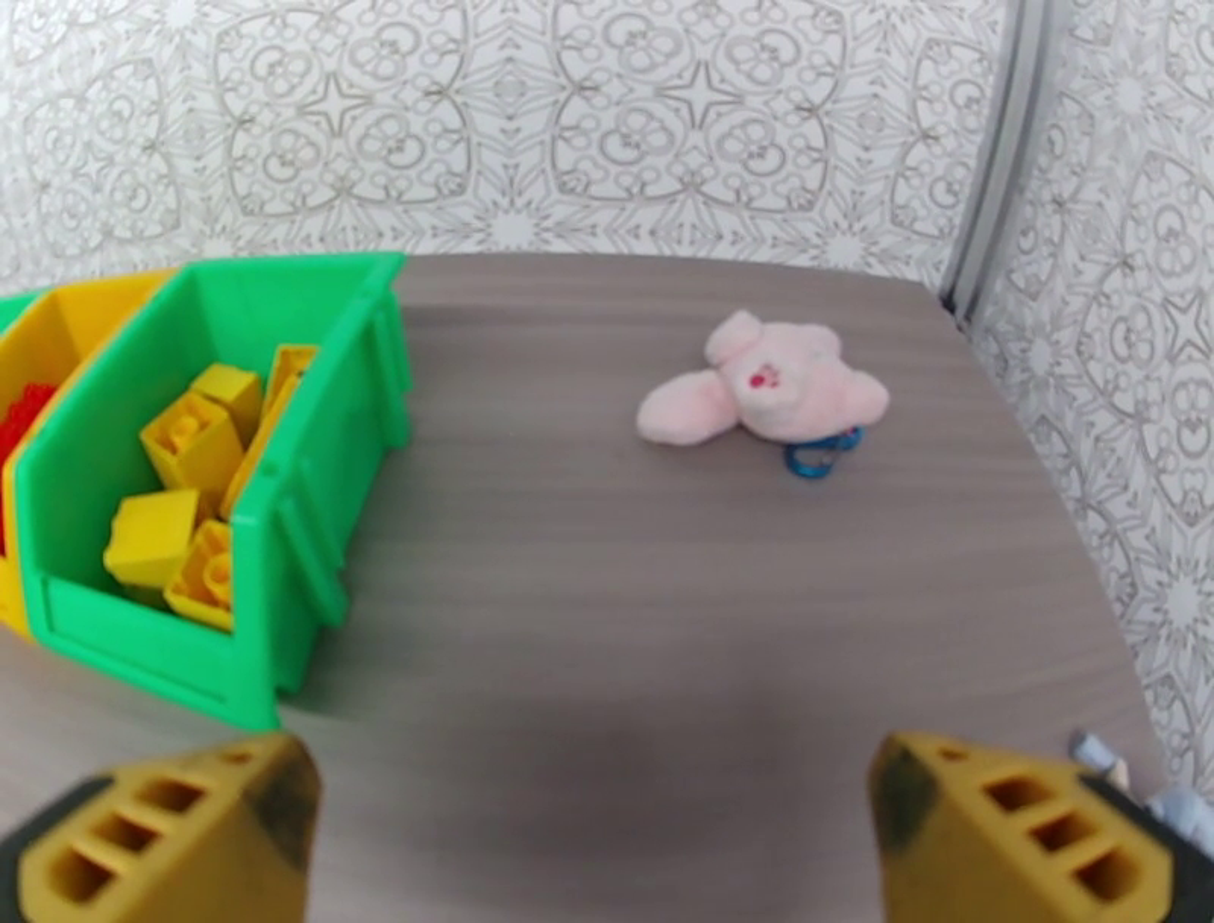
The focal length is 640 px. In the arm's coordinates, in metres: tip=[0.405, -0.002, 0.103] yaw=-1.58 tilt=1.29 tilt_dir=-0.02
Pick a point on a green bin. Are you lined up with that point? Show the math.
Green bin: pixel (290, 563)
Where the gripper would land if it went straight down: (605, 874)
Error right in the image ~ -0.095 m
Error up in the image ~ 0.074 m
Image right, in the arm's axes = (cos(yaw), sin(yaw)) = (cos(-1.58), sin(-1.58)) = (-0.009, -1.000)
Image up, in the arm's axes = (-sin(yaw), cos(yaw)) = (1.000, -0.009)
Move = error right * image right + error up * image up = -0.095 * (-0.009, -1.000) + 0.074 * (1.000, -0.009) = (0.075, 0.094) m
Goal = tip + move = (0.405, -0.002) + (0.075, 0.094) = (0.480, 0.092) m
Distance to move = sqrt(0.075**2 + 0.094**2) = 0.120 m
Lined up (within 0.02 m)? 0.120 >= 0.02, so no
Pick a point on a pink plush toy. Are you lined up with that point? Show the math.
Pink plush toy: pixel (759, 398)
Where the gripper would land if it went straight down: (605, 874)
Error right in the image ~ 0.062 m
Error up in the image ~ 0.170 m
Image right, in the arm's axes = (cos(yaw), sin(yaw)) = (cos(-1.58), sin(-1.58)) = (-0.009, -1.000)
Image up, in the arm's axes = (-sin(yaw), cos(yaw)) = (1.000, -0.009)
Move = error right * image right + error up * image up = 0.062 * (-0.009, -1.000) + 0.170 * (1.000, -0.009) = (0.169, -0.064) m
Goal = tip + move = (0.405, -0.002) + (0.169, -0.064) = (0.574, -0.066) m
Distance to move = sqrt(0.169**2 + (-0.064)**2) = 0.181 m
Lined up (within 0.02 m)? 0.181 >= 0.02, so no
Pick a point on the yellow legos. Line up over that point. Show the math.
Yellow legos: pixel (188, 478)
Where the gripper would land if it went straight down: (605, 874)
Error right in the image ~ -0.161 m
Error up in the image ~ 0.117 m
Image right, in the arm's axes = (cos(yaw), sin(yaw)) = (cos(-1.58), sin(-1.58)) = (-0.009, -1.000)
Image up, in the arm's axes = (-sin(yaw), cos(yaw)) = (1.000, -0.009)
Move = error right * image right + error up * image up = -0.161 * (-0.009, -1.000) + 0.117 * (1.000, -0.009) = (0.118, 0.160) m
Goal = tip + move = (0.405, -0.002) + (0.118, 0.160) = (0.523, 0.158) m
Distance to move = sqrt(0.118**2 + 0.160**2) = 0.199 m
Lined up already (within 0.02 m)? 0.199 >= 0.02, so no
